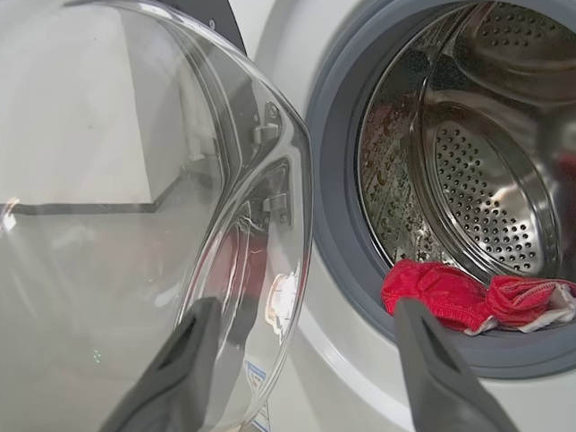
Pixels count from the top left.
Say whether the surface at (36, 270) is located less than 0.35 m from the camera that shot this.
Yes.
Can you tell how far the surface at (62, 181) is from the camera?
About 0.193 m.
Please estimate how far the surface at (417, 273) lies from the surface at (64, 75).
About 0.358 m.
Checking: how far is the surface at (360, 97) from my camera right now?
About 0.439 m.
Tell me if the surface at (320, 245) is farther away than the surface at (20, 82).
Yes.
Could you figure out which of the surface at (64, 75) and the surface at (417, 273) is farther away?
The surface at (417, 273).
